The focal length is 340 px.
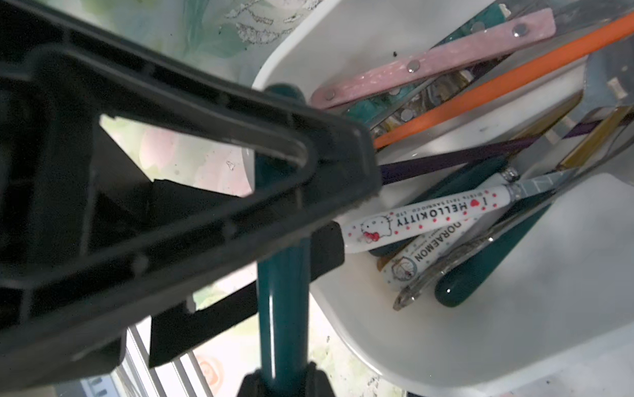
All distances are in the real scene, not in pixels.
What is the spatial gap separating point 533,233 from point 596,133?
52 millimetres

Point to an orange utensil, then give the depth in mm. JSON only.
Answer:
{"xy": [542, 66], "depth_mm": 167}

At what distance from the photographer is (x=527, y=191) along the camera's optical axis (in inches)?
6.97

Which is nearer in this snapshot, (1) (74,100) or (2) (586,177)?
(1) (74,100)

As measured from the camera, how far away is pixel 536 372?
0.472 ft

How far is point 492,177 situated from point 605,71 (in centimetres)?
5.9

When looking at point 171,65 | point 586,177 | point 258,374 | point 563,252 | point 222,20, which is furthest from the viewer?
point 222,20

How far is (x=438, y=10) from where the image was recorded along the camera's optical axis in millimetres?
198

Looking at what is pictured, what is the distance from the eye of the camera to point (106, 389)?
29.6cm

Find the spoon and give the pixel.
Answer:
(283, 296)

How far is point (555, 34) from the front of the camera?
17.0 cm

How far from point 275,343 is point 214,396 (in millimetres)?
230

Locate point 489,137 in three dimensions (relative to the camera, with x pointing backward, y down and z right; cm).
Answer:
(-18.8, -2.9, 8.7)

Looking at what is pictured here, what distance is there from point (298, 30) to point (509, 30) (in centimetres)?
9.9

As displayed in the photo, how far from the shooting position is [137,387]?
288mm

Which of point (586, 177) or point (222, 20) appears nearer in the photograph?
point (586, 177)

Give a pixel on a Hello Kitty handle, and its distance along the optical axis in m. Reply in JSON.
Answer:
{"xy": [418, 219], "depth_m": 0.174}

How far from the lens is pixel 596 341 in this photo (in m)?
0.137

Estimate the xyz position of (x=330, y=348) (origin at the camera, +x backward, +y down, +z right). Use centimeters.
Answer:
(-23.5, 9.3, 0.7)

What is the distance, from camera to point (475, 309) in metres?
0.201

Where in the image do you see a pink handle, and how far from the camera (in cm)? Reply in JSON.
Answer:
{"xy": [433, 65], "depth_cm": 18.3}

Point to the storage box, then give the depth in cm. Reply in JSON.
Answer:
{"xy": [551, 296], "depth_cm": 19.0}
